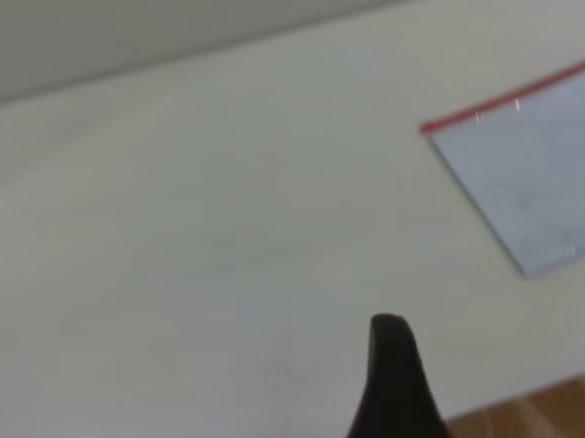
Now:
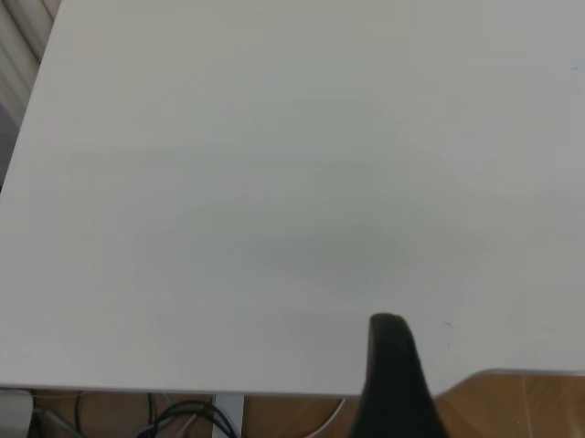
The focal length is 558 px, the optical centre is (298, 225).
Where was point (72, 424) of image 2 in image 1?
out of view
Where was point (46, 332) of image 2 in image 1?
out of view
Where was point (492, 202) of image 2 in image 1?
[380, 292]
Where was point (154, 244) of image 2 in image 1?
[117, 424]
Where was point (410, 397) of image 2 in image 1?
on the gripper
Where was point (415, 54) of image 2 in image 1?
[284, 180]
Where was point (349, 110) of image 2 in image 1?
[246, 247]
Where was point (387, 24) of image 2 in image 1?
[253, 160]
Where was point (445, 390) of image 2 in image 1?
out of view
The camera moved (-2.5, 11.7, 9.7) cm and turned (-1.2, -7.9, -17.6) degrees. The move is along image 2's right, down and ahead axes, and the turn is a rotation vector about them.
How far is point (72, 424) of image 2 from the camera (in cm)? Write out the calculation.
In image 1: out of view, so can't triangulate
Depth by eye ≈ 129.6 cm
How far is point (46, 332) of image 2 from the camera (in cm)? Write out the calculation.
In image 1: out of view, so can't triangulate
Depth by eye ≈ 44.9 cm
